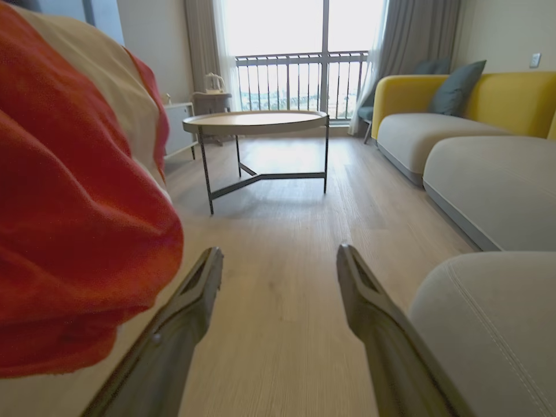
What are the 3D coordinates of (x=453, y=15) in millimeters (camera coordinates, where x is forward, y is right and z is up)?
(2632, 1665, 1837)

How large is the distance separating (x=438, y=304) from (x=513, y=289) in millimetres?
97

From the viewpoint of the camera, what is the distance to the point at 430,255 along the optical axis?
1037 millimetres

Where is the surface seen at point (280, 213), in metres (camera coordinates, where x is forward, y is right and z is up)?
(1.447, 0.013, -0.025)

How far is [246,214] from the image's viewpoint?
1.457 metres

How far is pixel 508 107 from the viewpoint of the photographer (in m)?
1.552

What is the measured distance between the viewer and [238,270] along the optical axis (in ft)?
3.372

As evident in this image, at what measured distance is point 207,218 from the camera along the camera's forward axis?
144.4 centimetres

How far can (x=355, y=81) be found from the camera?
325.4 centimetres

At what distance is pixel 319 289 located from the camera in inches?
35.70

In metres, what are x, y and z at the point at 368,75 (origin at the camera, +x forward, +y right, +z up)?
(3.048, 0.975, 1.432)

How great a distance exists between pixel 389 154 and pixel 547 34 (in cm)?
112.8

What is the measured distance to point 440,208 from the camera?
1385mm

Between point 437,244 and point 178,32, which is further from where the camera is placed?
point 178,32

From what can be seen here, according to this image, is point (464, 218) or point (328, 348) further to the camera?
point (464, 218)

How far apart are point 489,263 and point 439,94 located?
2.213 m

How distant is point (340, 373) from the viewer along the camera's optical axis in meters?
0.638

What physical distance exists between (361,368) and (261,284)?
40.8 centimetres

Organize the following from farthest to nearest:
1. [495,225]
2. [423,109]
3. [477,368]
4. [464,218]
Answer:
[423,109] > [464,218] > [495,225] > [477,368]

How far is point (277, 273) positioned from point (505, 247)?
0.714 meters

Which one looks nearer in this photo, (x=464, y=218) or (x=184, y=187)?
(x=464, y=218)

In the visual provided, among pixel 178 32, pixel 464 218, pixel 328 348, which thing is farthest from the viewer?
pixel 178 32

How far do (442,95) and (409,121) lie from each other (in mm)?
561
